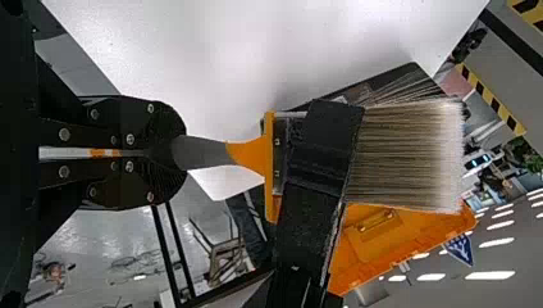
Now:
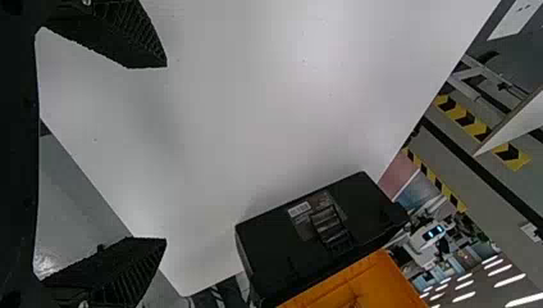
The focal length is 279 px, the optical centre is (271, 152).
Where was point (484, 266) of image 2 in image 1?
[528, 197]
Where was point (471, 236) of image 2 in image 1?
[520, 167]
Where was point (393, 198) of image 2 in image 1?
hidden
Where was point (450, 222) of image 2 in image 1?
[498, 152]
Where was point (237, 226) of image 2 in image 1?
[263, 121]
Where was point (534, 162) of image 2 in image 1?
out of view
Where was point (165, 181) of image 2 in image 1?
[169, 46]
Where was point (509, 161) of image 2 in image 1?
out of view
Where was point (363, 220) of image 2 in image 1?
hidden
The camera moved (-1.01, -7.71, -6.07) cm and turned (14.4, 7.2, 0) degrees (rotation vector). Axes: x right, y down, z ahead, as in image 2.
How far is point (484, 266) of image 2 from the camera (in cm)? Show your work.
Same point in image 1: (528, 197)
Lens distortion: small
Corrected for the turn = (528, 197) rotated by (-14.4, -7.2, 0) degrees = (485, 265)
Parallax in x = 485 - 484 = 1 px, too small to triangulate
Depth by eye ≈ 697.0 cm
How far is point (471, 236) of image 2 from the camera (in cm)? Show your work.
Same point in image 1: (520, 167)
Lens distortion: small
Corrected for the turn = (520, 167) rotated by (-14.4, -7.2, 0) degrees = (472, 235)
Parallax in x = 472 - 471 = 1 px, too small to triangulate
Depth by eye ≈ 784.9 cm
